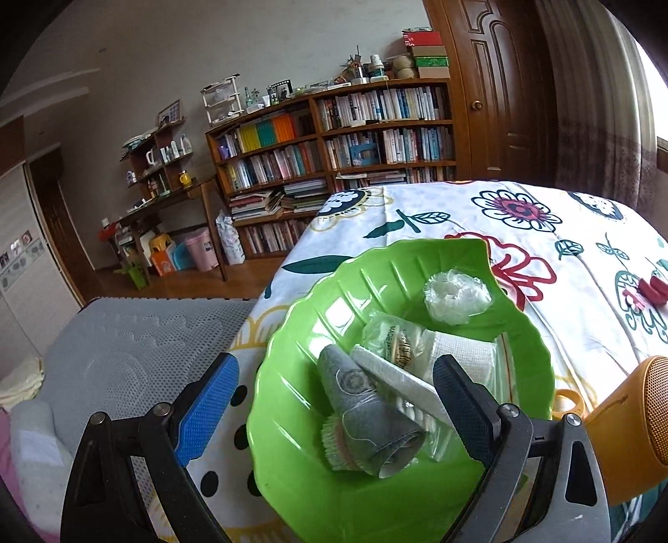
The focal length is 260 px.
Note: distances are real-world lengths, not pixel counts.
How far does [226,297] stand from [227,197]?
734 mm

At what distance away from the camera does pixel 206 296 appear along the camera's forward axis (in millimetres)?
1692

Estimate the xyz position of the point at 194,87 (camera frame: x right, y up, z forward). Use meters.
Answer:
(-1.119, 1.563, 1.372)

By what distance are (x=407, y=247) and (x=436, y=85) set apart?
4.784 ft

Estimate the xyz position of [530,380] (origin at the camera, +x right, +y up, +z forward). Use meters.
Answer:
(0.107, -0.053, 0.102)

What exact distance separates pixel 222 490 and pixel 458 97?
1.871m

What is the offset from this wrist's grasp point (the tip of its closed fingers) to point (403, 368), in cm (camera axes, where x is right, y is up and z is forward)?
(4.0, -1.4, 0.7)

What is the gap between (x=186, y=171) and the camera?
184.2 cm

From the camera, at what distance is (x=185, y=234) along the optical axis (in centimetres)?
216.9

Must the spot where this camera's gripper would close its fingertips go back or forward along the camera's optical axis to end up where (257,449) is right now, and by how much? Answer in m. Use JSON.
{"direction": "back", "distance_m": 0.027}

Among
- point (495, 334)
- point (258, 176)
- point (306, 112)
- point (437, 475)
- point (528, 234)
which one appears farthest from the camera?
point (258, 176)

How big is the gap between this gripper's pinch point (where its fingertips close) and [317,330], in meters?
0.056

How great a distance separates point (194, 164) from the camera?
5.877ft

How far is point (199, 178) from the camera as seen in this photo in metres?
1.862

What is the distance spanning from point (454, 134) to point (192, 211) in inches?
87.38

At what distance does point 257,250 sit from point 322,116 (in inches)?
45.03

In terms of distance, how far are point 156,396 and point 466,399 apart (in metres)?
0.767

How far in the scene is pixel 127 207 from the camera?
2.126 m

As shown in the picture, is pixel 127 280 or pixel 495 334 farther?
pixel 127 280

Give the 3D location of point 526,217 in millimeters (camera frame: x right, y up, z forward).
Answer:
(289, 99, 298)

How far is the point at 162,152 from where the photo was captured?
1.577m

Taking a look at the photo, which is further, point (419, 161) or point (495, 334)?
point (419, 161)

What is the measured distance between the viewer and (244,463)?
13.2cm

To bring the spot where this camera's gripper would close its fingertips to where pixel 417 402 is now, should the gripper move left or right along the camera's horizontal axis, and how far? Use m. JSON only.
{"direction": "right", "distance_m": 0.043}

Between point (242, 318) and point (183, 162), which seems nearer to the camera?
point (242, 318)

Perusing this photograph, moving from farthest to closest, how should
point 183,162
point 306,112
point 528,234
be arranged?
point 183,162 > point 306,112 > point 528,234

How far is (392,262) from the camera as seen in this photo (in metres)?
0.227
